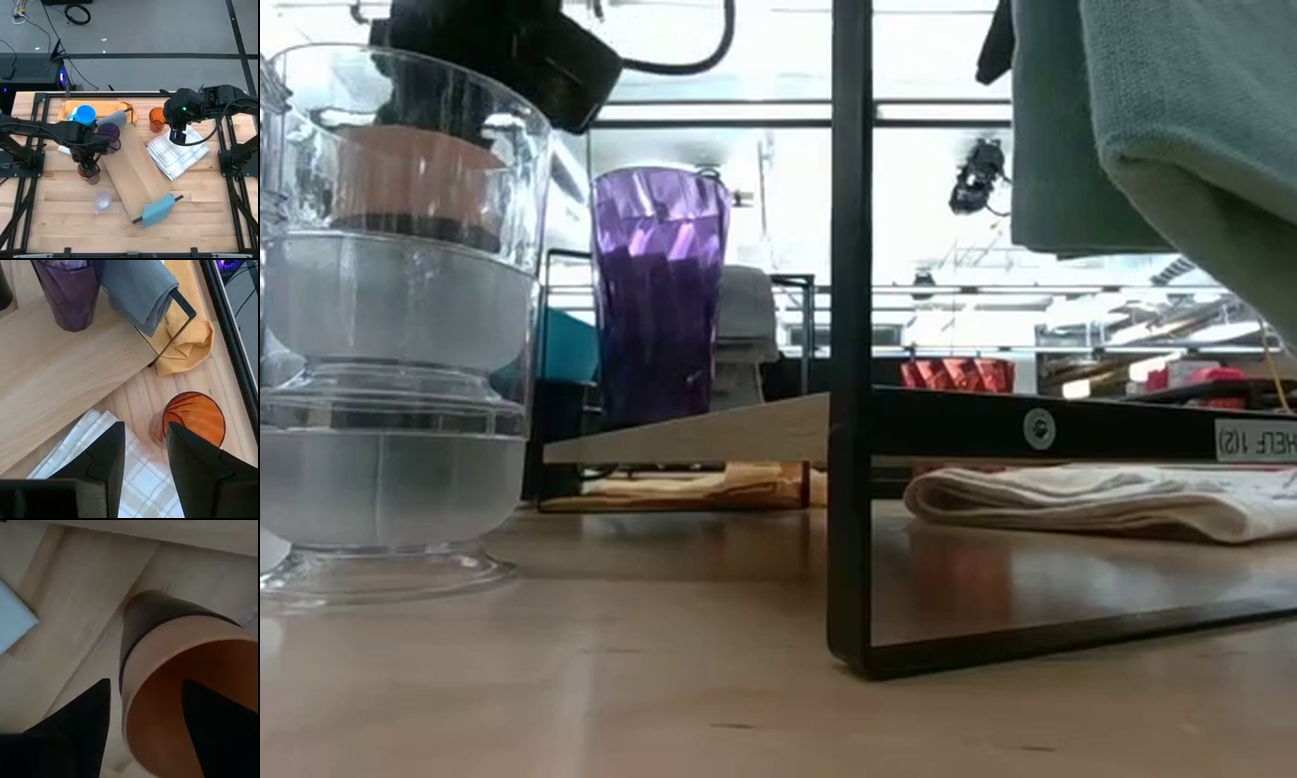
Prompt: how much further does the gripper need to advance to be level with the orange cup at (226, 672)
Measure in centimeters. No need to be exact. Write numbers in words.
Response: three centimetres

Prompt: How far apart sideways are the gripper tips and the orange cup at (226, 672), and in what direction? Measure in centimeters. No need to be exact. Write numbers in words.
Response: five centimetres right

